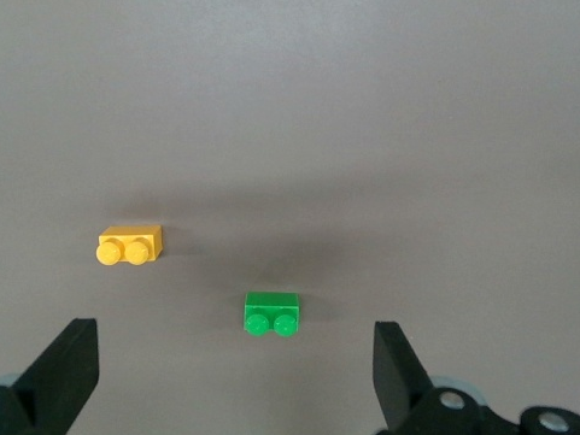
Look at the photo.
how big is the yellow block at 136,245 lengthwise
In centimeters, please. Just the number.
6.9
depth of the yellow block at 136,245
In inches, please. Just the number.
20.2
